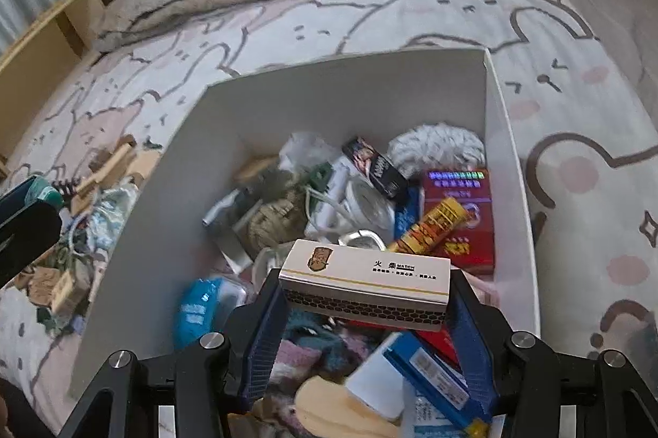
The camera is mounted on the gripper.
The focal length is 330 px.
Q: What's the cream matchbox's width?
A: roughly 25 millimetres
Q: How far is it from the cream matchbox at (364,281) over to the red box at (476,238)?
A: roughly 156 millimetres
Q: the depth at the container?
A: roughly 265 millimetres
